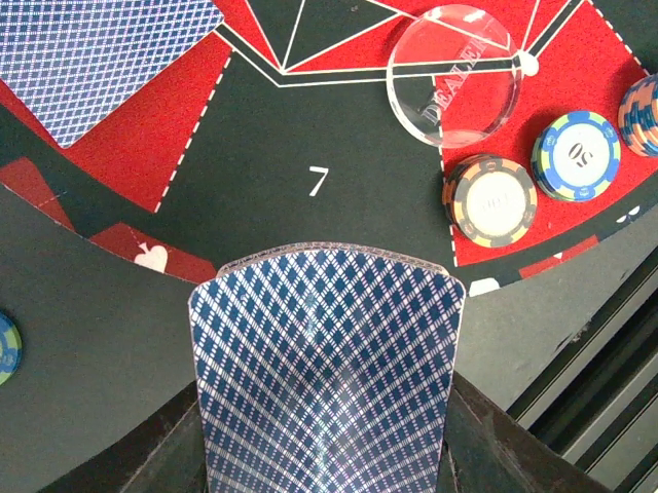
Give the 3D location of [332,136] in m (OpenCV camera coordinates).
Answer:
(0.001, -0.051, 0.180)

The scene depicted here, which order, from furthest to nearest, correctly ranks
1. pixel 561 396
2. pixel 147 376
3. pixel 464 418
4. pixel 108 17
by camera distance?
pixel 561 396
pixel 147 376
pixel 108 17
pixel 464 418

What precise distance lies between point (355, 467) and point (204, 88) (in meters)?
0.15

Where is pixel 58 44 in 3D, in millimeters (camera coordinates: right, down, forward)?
(-109, -82, 160)

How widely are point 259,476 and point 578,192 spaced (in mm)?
177

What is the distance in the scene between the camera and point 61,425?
0.587ft

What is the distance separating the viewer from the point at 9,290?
0.17m

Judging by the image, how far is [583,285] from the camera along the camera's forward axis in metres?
0.20

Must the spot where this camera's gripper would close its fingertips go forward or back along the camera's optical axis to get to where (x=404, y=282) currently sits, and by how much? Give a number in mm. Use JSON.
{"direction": "back", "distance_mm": 17}

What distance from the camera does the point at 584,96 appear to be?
7.60 inches

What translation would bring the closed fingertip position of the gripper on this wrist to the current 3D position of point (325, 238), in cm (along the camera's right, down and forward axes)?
(-0.3, -3.8, 8.8)

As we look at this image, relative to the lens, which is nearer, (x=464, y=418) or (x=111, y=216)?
(x=464, y=418)

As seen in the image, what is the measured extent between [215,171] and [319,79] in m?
0.06

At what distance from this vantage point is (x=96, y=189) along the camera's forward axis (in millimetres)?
170

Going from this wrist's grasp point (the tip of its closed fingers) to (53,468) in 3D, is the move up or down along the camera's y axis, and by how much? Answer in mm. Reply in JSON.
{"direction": "down", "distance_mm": 66}

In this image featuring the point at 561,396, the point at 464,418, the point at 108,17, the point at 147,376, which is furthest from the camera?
the point at 561,396

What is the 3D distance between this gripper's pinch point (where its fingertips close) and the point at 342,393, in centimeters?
1.2

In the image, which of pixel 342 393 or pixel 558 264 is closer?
pixel 342 393

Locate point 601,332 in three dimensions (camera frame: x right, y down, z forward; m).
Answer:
(0.143, 0.044, 0.209)

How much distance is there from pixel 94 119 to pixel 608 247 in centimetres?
24.7

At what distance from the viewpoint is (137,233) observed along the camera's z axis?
0.569ft

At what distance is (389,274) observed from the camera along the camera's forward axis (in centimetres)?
7.9

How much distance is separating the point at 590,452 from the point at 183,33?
286 mm

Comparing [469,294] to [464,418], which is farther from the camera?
[469,294]

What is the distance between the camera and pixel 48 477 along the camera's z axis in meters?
0.18

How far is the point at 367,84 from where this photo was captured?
17.9 cm

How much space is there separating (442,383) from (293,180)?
0.401ft
